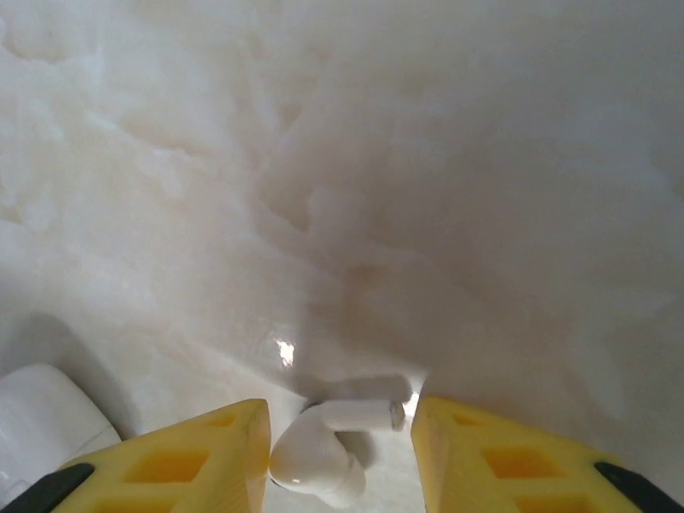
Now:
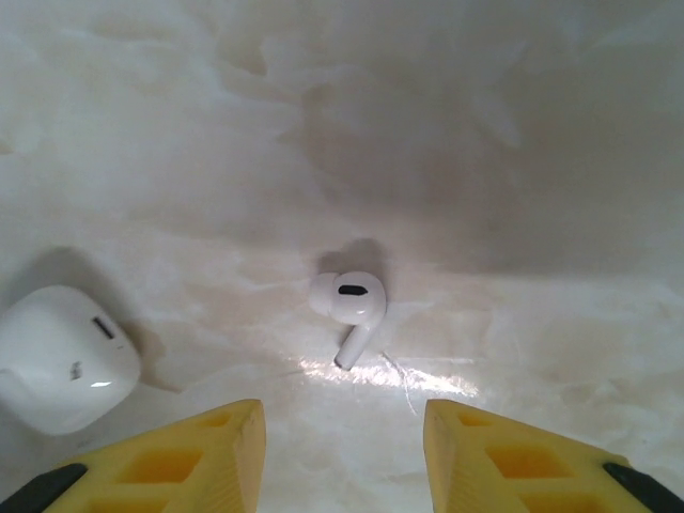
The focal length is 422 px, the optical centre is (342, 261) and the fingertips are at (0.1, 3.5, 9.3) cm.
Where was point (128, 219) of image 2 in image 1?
[128, 326]
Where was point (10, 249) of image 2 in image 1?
[6, 313]
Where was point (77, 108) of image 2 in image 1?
[93, 200]
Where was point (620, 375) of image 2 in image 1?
out of view
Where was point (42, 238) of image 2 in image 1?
[38, 314]
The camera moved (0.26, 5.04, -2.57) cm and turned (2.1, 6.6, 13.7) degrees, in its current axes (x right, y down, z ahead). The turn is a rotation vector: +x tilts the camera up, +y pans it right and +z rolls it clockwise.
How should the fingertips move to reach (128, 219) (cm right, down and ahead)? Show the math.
Match in image 1: (128, 326)
Lens distortion: small
Corrected for the turn = (128, 326) rotated by (-2.1, -6.6, -13.7) degrees = (87, 405)
Shift in y = 405 - 219 = 186 px
Pixels from centre = 405 - 261 = 144 px
Depth = (focal length · move down - pixels from centre · move ahead) / shift = (422 · 5.04 - 144 · (-2.57)) / 186 = (2126.88 - (-370.08)) / 186 = 2496.96 / 186 = 13.4 cm
Right of the camera = (x - centre x) · depth / focal length = (128 - 342) · 13.4 / 422 = -6.8 cm
Down from the camera = (y - centre y) · depth / focal length = (219 - 261) · 13.4 / 422 = -1.3 cm
From the fingertips = (right, down, depth) - fingertips = (-6.8, -1.3, 13.4) - (0.1, 3.5, 9.3) = (-6.9, -4.8, 4.1) cm
Between the fingers? no
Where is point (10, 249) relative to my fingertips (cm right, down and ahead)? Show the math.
Match in image 1: (6, 313)
Lens distortion: small
Corrected for the turn = (6, 313) rotated by (-2.1, -6.6, -13.7) degrees = (-58, 429)
Shift in y = 429 - 249 = 180 px
Pixels from centre = 429 - 261 = 168 px
Depth = (focal length · move down - pixels from centre · move ahead) / shift = (422 · 5.04 - 168 · (-2.57)) / 180 = (2126.88 - (-431.76)) / 180 = 2558.64 / 180 = 14.2 cm
Right of the camera = (x - centre x) · depth / focal length = (10 - 342) · 14.2 / 422 = -11.2 cm
Down from the camera = (y - centre y) · depth / focal length = (249 - 261) · 14.2 / 422 = -0.4 cm
From the fingertips = (right, down, depth) - fingertips = (-11.2, -0.4, 14.2) - (0.1, 3.5, 9.3) = (-11.3, -3.9, 4.9) cm
Between the fingers? no
